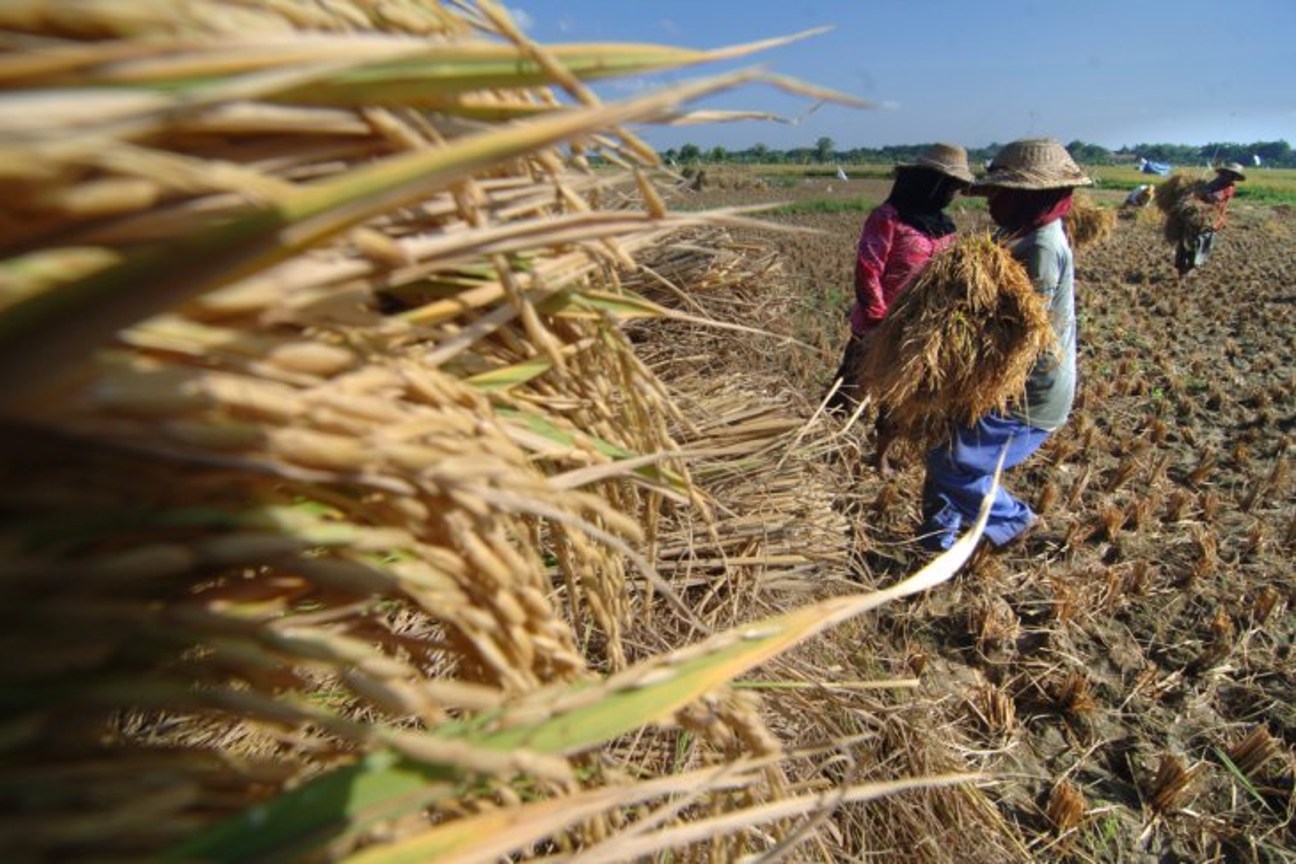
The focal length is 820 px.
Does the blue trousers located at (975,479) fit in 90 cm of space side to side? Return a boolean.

True

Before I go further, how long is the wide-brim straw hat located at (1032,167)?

367 mm.

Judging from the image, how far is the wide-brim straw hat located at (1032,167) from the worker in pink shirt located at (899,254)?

651 mm.

